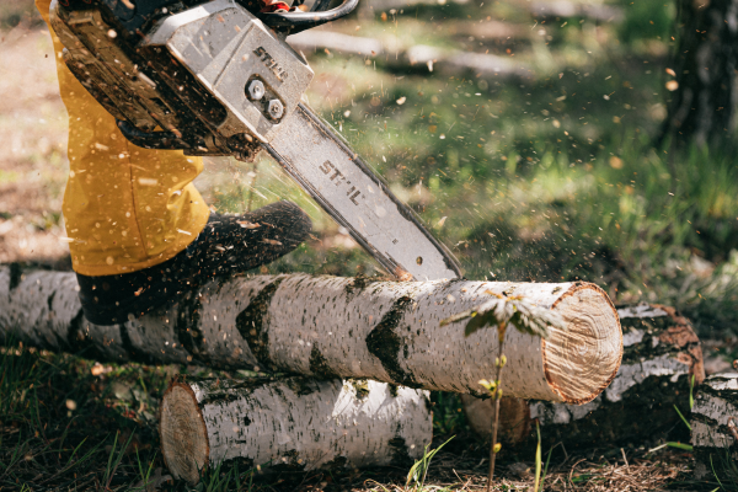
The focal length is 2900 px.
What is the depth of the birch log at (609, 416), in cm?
370.2
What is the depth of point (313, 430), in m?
3.581
